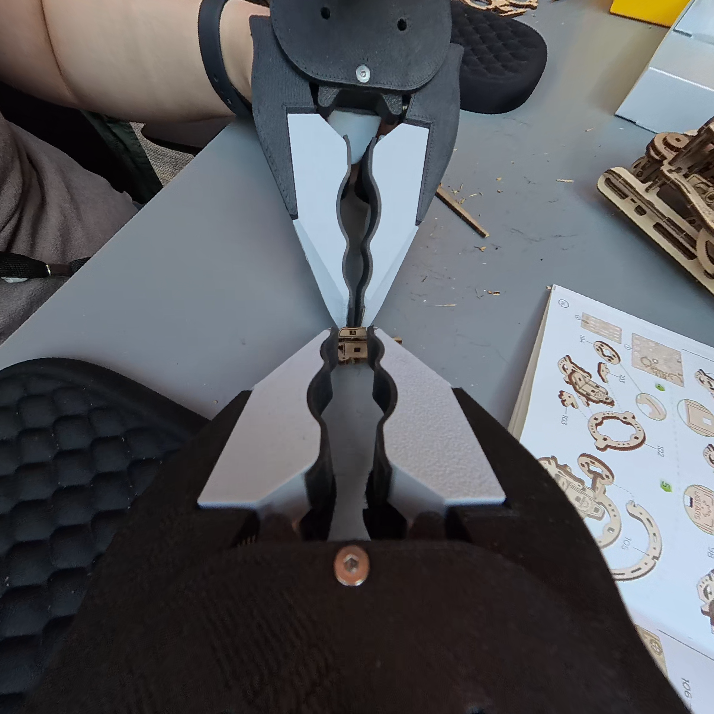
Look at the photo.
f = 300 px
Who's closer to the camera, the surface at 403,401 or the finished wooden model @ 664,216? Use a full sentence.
The nearer to the camera, of the surface at 403,401 and the finished wooden model @ 664,216, is the surface at 403,401.
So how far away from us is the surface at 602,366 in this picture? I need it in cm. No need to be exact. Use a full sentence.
Measured from the camera, the surface at 602,366 is 17 centimetres away.
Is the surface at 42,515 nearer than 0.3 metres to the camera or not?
yes
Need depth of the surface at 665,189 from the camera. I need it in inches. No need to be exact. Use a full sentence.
From where the picture was taken, the surface at 665,189 is about 8 inches away.
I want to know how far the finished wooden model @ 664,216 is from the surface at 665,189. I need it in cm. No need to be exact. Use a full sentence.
A string stretched from the finished wooden model @ 664,216 to the surface at 665,189 would measure 3 centimetres.
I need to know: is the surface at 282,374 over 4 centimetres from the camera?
yes
